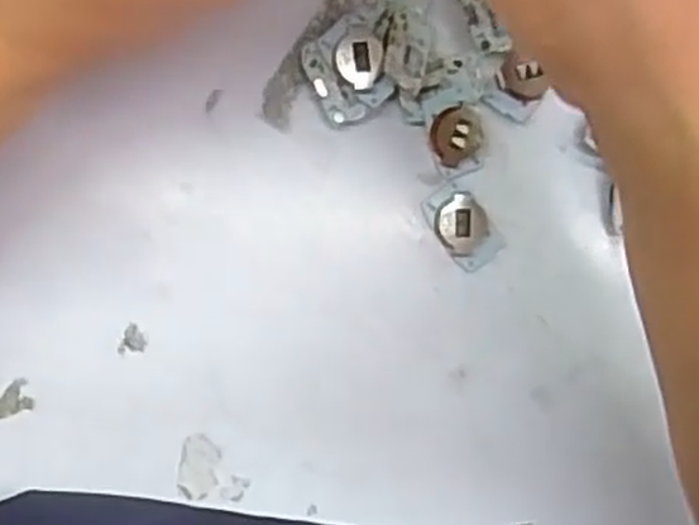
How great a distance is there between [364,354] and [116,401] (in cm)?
8.8

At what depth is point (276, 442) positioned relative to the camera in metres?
0.32

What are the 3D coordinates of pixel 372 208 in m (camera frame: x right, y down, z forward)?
(0.007, -0.018, 0.332)

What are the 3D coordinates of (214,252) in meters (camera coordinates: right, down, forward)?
(-0.047, -0.003, 0.320)

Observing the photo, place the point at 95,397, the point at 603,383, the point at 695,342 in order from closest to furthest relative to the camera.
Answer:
the point at 695,342
the point at 95,397
the point at 603,383

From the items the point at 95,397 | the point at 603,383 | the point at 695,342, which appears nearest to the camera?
the point at 695,342

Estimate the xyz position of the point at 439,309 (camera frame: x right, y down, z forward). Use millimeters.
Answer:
(31, 17, 336)

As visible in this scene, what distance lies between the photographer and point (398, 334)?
0.33 meters

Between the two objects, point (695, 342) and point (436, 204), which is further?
point (436, 204)

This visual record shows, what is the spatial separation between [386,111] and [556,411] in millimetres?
124

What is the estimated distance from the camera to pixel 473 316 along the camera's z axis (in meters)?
0.34

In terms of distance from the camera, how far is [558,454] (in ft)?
1.13

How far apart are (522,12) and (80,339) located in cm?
17.2

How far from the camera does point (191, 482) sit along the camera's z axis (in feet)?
1.03

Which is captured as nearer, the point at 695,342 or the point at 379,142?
the point at 695,342

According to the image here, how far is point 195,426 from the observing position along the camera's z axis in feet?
1.04

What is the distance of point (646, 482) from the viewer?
1.166 ft

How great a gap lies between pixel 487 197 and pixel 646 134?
98 millimetres

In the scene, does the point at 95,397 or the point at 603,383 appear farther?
the point at 603,383

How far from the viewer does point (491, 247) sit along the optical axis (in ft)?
1.12

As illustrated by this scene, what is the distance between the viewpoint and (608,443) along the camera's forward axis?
0.35 meters

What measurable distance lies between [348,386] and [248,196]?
0.246 feet

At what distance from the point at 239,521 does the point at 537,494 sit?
4.38 inches
